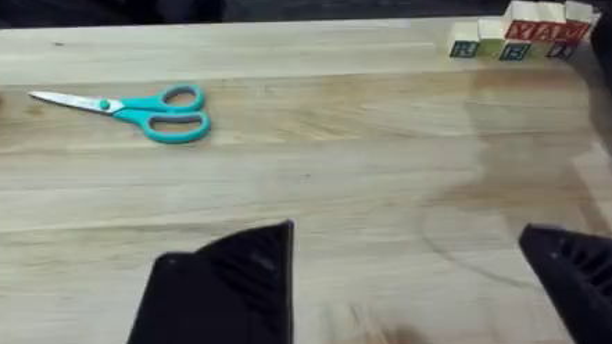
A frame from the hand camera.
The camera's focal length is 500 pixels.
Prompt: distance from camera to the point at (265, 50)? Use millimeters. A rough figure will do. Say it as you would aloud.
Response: six hundred twenty-three millimetres

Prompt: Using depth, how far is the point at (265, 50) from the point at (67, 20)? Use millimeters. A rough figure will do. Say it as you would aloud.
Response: seven hundred five millimetres

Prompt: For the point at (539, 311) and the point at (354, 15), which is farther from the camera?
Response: the point at (354, 15)

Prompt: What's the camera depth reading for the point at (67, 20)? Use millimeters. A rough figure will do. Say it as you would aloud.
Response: one thousand one hundred twelve millimetres

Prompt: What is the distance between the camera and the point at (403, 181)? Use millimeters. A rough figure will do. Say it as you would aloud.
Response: five hundred forty-four millimetres

